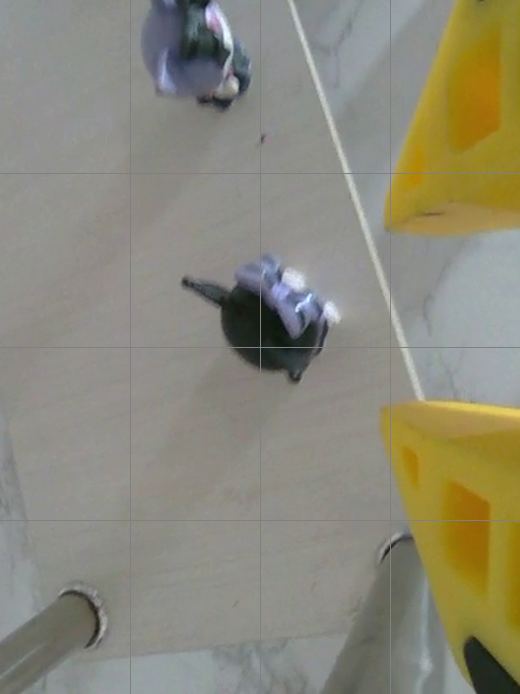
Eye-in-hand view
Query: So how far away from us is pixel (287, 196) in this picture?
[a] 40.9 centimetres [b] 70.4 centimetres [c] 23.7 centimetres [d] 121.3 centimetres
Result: [c]
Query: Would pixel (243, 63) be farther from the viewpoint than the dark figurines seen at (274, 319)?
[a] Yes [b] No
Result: [a]
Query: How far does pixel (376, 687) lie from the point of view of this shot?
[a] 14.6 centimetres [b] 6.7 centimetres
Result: [a]
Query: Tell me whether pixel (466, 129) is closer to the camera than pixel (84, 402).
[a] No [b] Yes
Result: [b]
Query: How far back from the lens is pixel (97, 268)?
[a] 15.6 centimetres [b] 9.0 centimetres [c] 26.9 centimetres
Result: [c]
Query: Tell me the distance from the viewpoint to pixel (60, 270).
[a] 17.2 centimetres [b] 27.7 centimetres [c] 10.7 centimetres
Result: [b]
